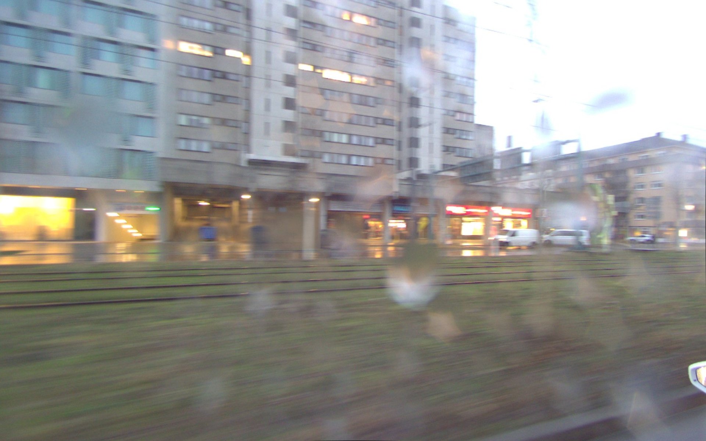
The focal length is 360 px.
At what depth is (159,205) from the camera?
3262 centimetres

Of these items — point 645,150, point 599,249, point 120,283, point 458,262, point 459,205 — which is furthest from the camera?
point 645,150

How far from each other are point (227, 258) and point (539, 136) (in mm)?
12571

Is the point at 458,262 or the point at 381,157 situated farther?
the point at 381,157

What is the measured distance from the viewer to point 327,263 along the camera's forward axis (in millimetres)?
11853

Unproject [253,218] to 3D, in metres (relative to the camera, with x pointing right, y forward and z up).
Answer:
(-11.17, 39.59, 0.46)

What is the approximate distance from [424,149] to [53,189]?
42210mm

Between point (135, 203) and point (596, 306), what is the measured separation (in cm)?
3537

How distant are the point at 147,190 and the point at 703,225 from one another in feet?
304

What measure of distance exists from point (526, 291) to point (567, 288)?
1225 mm

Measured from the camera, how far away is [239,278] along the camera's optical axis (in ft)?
28.2

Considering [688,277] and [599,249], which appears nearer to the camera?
[688,277]

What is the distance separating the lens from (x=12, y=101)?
1178cm

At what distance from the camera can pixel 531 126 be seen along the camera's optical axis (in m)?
4.55

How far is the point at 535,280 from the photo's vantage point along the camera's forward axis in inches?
179

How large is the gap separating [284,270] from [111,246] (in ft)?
94.6

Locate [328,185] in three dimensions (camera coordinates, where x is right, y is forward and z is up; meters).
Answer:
(-2.62, 35.55, 3.59)

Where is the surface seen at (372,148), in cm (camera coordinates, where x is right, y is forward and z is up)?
(243, 5173, 1025)

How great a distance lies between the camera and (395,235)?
39.6 m

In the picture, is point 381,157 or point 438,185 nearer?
point 438,185

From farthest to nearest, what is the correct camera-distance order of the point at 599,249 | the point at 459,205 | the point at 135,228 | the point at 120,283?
the point at 135,228
the point at 459,205
the point at 599,249
the point at 120,283

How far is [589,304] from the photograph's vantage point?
21.9 feet

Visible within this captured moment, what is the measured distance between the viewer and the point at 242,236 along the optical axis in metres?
36.7
